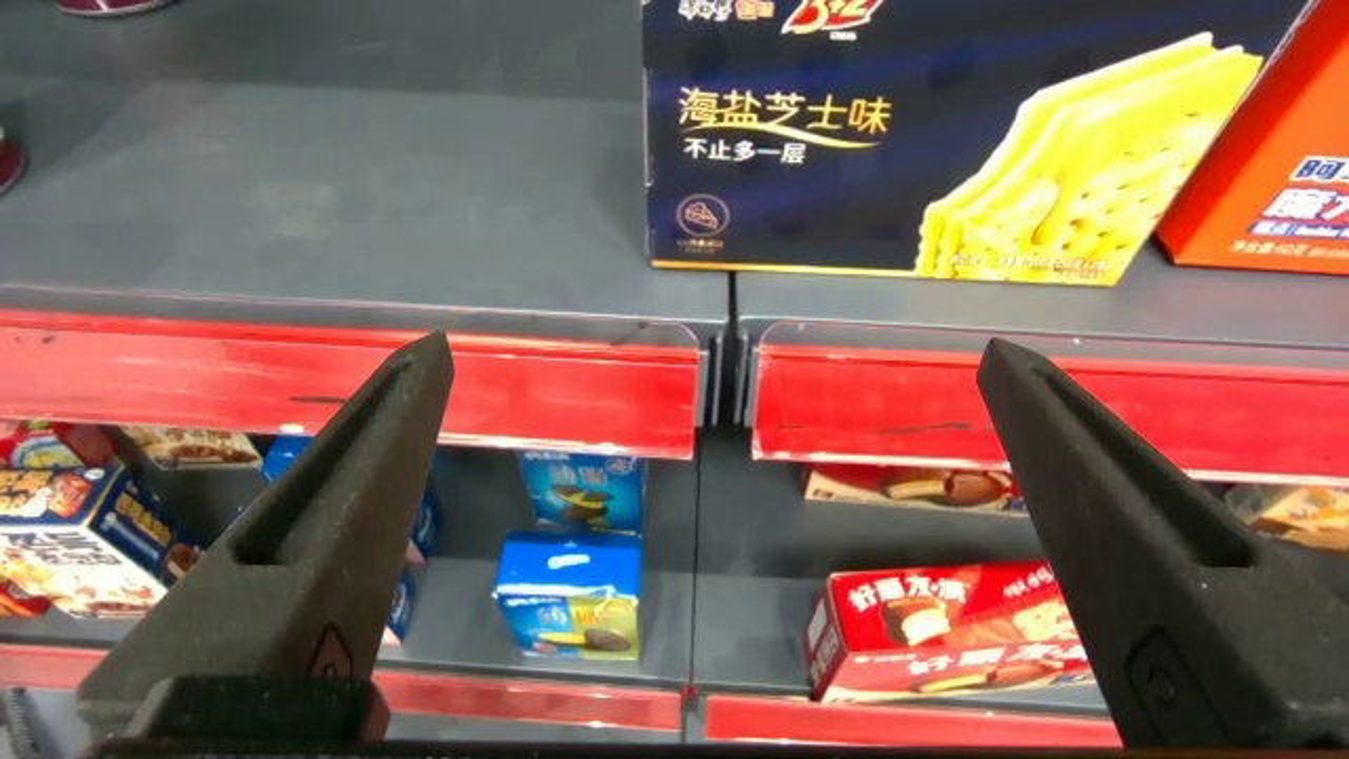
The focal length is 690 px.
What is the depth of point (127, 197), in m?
0.269
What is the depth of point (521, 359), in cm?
23.3
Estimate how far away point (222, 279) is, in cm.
24.0
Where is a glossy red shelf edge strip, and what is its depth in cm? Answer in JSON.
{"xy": [761, 719], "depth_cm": 54.8}
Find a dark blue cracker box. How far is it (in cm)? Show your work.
Position in the image: (570, 576)
Endpoints: (494, 596), (639, 596)
Apparent size = 639 − 494 = 145 px
Actual size ≈ 10.2 cm
Distance from the camera = focal length × actual size / apparent size = 690 × 10.2 / 145 = 48.5 cm
